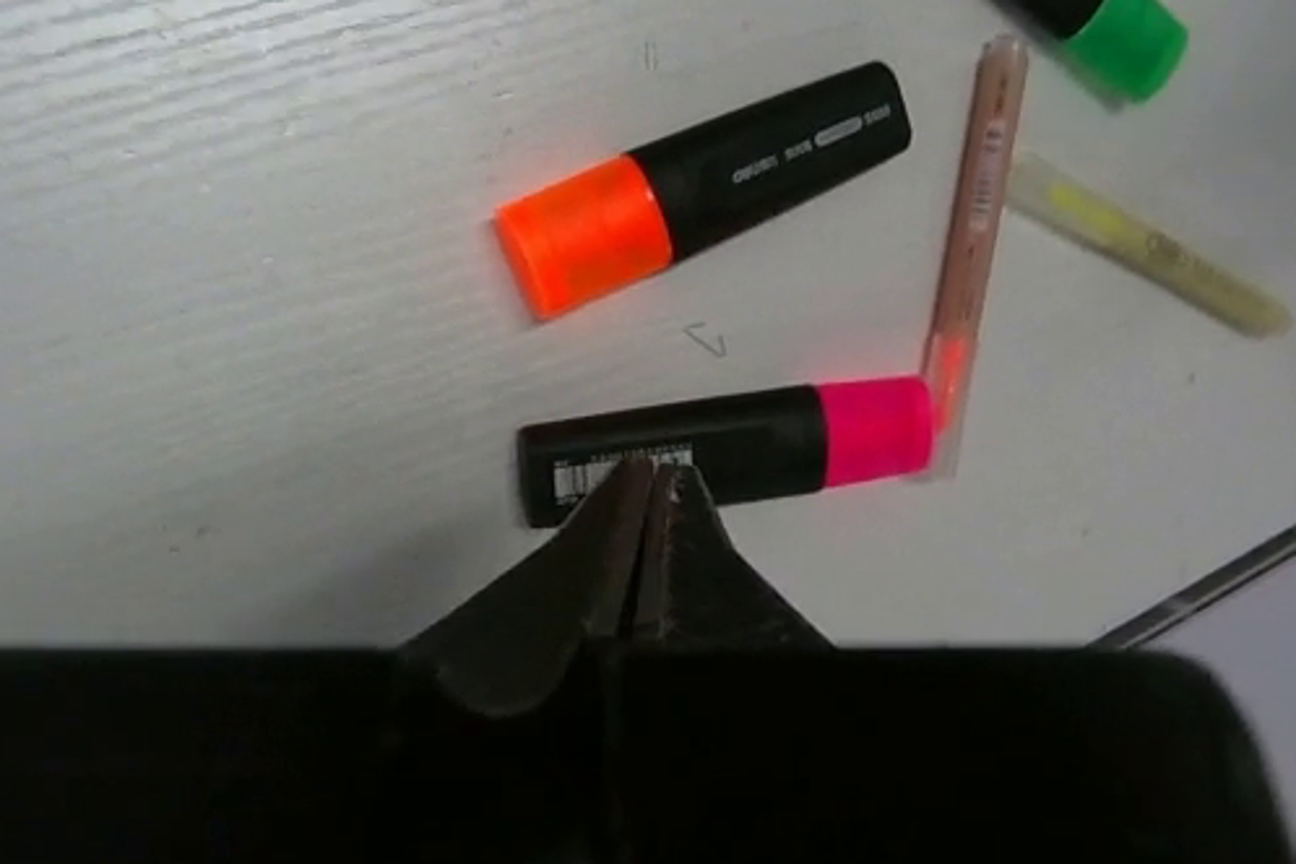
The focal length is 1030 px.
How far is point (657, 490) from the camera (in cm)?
12.9
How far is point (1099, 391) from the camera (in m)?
0.304
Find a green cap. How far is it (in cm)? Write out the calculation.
Location: (1130, 48)
Edges: (1099, 83), (1158, 4)
Apparent span = sqrt((1158 - 1099)^2 + (83 - 4)^2) = 99 px
Actual span ≈ 2.5 cm
Distance = focal length * actual span / apparent span = 1030 * 2.5 / 99 = 26.0 cm
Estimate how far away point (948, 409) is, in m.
0.277
